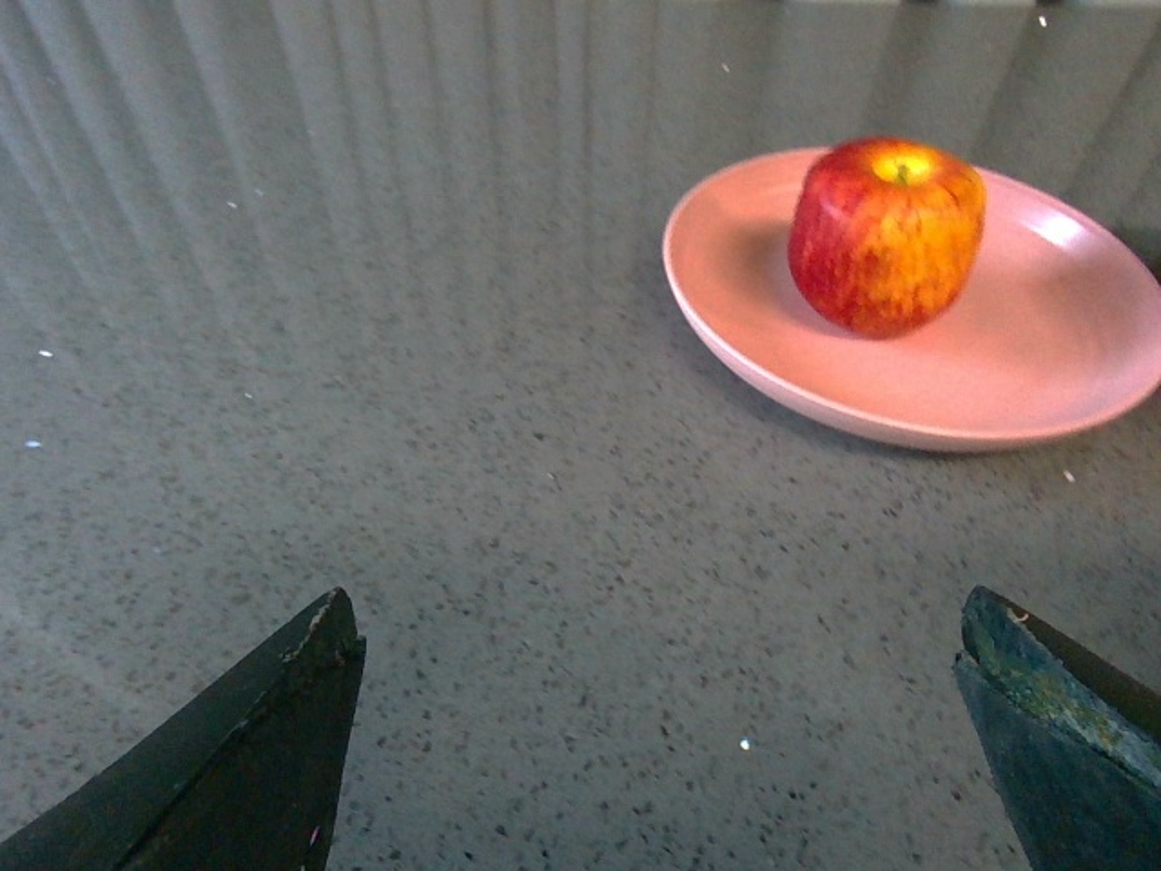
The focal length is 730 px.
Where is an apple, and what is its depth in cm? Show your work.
Position in the image: (889, 213)
Edge pixels: (854, 331), (914, 142)
Size in the image = sqrt((914 - 854)**2 + (331 - 142)**2) = 198 px
Physical size ~ 7.3 cm
Depth = focal length * physical size / size in the image = 730 * 7.3 / 198 = 26.9 cm
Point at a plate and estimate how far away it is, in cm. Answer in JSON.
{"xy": [1045, 349], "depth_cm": 29.3}
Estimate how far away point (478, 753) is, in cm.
19.2
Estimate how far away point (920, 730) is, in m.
0.195
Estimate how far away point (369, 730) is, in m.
0.196
